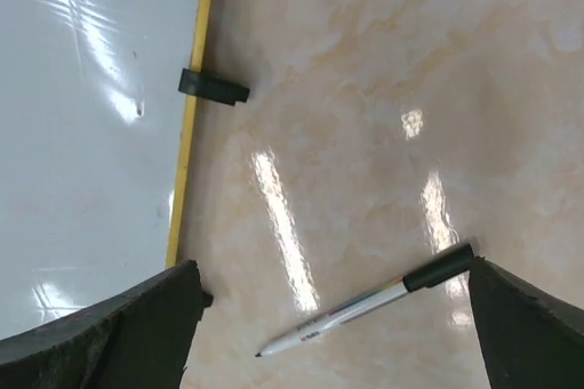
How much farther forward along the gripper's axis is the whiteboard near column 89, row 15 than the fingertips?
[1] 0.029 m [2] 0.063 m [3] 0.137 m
[3] 0.137 m
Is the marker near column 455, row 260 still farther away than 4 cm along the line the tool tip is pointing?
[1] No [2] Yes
[2] Yes
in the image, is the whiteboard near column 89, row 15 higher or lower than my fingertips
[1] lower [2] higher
[2] higher
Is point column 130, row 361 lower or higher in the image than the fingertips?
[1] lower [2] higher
[1] lower
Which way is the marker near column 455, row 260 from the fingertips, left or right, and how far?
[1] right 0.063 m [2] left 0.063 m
[1] right 0.063 m
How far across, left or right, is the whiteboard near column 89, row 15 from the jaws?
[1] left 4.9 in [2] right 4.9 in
[1] left 4.9 in
